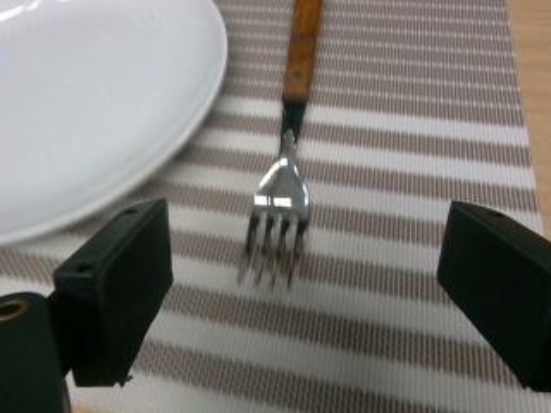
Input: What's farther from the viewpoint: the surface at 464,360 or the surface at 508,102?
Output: the surface at 508,102
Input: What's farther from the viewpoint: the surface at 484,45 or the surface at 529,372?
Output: the surface at 484,45
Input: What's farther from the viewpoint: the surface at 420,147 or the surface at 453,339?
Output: the surface at 420,147
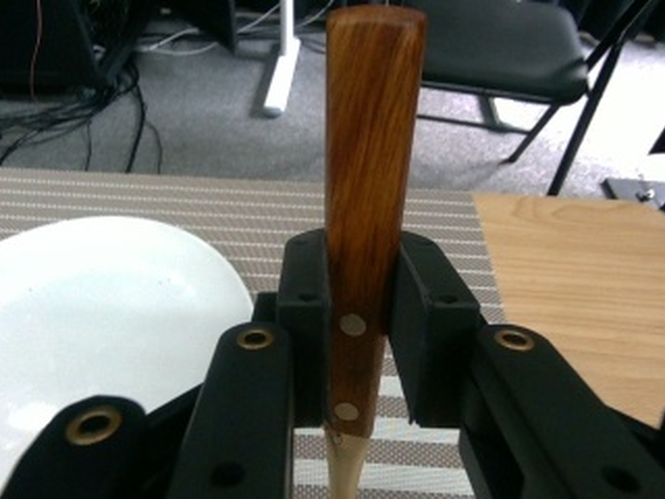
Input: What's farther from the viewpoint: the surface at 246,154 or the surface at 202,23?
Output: the surface at 202,23
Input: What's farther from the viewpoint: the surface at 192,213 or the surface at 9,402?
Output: the surface at 192,213
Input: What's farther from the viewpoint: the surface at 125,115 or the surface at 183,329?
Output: the surface at 125,115
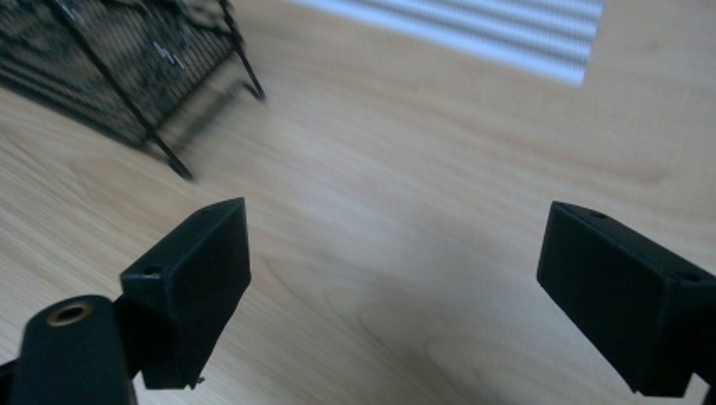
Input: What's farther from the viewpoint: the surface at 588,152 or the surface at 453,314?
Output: the surface at 588,152
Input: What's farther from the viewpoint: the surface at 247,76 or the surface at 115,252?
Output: the surface at 247,76
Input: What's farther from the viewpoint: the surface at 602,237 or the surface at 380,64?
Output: the surface at 380,64
